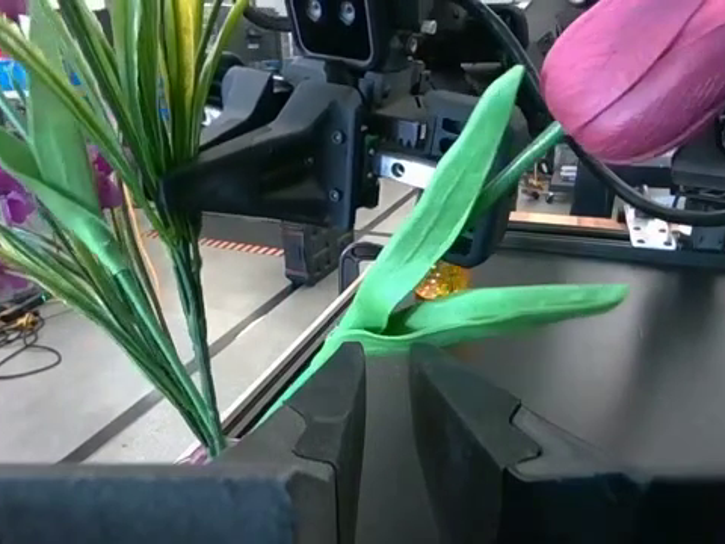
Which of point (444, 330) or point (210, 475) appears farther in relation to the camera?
point (444, 330)

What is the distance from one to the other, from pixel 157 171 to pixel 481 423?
0.142m

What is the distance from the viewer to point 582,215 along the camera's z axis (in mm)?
1028

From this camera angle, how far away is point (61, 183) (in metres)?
0.154

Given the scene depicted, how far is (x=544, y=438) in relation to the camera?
64 mm

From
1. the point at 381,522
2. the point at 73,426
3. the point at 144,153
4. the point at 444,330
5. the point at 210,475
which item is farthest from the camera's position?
the point at 73,426

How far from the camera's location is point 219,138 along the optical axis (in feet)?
0.631

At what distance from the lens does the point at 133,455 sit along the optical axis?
1.495m

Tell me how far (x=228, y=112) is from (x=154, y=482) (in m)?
0.194

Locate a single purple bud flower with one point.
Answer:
(657,68)

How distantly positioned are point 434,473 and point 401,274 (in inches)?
2.30

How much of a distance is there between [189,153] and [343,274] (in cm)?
48.7

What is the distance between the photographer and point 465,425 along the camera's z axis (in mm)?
70

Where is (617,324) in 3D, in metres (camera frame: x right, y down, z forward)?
(0.261, 0.054, 0.510)

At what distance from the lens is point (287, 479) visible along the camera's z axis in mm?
34

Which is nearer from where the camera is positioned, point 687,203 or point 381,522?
point 381,522

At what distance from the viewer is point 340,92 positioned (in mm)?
191

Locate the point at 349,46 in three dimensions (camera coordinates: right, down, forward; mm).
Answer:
(-6, -94, 204)
